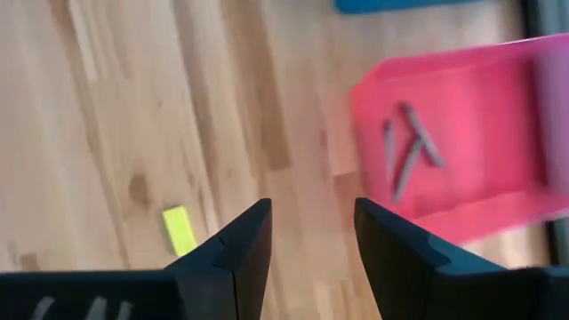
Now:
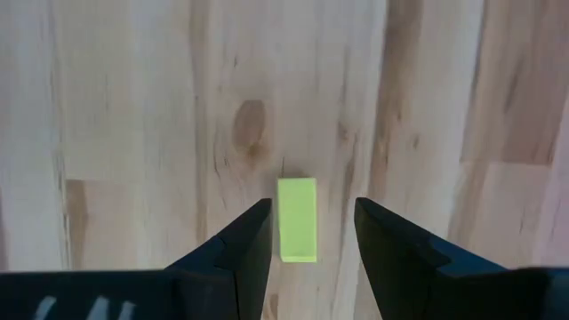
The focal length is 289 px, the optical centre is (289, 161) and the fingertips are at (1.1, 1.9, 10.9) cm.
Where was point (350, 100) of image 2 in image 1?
[190, 162]
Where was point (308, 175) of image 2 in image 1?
[179, 205]
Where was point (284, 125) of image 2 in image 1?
[158, 183]
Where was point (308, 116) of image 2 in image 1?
[170, 175]
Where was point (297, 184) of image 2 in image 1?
[174, 212]
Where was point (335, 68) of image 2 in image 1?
[177, 148]
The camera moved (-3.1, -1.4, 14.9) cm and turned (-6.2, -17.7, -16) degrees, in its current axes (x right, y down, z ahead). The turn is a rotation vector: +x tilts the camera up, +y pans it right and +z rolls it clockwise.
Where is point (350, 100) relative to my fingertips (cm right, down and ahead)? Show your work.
Match in image 1: (190, 162)
Lens distortion: small
Corrected for the turn = (190, 162) rotated by (6.2, 17.7, 16) degrees = (289, 117)
Disparity in x = 289 - 350 = -61 px
Pixels from centre = 289 - 289 = 0 px
Depth = (focal length * move right - pixels from centre * move ahead) / disparity = (289 * (-3.1) - 0 * 14.9) / (-61) = (-895.9 - 0) / (-61) = -895.9 / (-61) = 14.7 cm
Right of the camera = (x - centre x) * depth / focal length = (350 - 289) * 14.7 / 289 = 3.1 cm
Down from the camera = (y - centre y) * depth / focal length = (100 - 161) * 14.7 / 289 = -3.1 cm
From the fingertips = (right, down, depth) - fingertips = (3.1, -3.1, 14.7) - (1.1, 1.9, 10.9) = (2.0, -5.0, 3.8) cm
Would closing now pinch that exact spot? no
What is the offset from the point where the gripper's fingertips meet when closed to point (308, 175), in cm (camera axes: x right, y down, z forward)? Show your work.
Match in image 1: (179, 205)
Lens distortion: small, but the shift is too small to rely on once the turn is undone
Depth by eye ~ 14.9 cm
Right of the camera = (x - centre x) * depth / focal length = (308 - 289) * 14.9 / 289 = 1.0 cm
Down from the camera = (y - centre y) * depth / focal length = (175 - 161) * 14.9 / 289 = 0.7 cm
From the fingertips = (right, down, depth) - fingertips = (1.0, 0.7, 14.9) - (1.1, 1.9, 10.9) = (-0.1, -1.2, 4.0) cm
Would closing now pinch that exact spot? no
